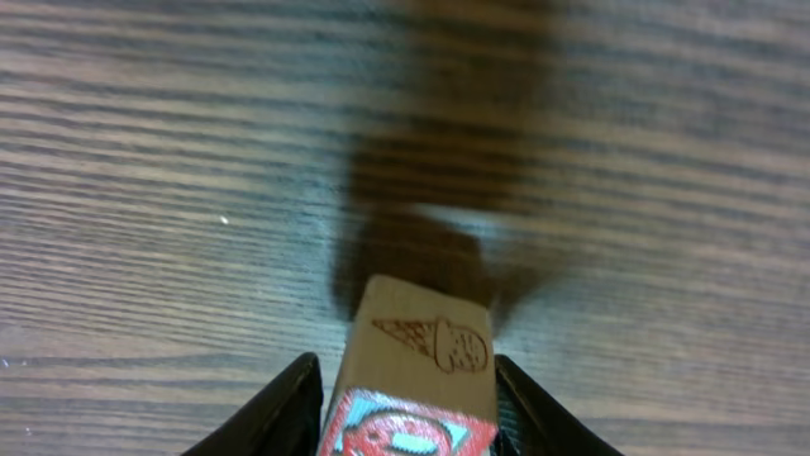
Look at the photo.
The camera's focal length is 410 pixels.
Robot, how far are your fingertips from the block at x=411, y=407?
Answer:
2 centimeters.
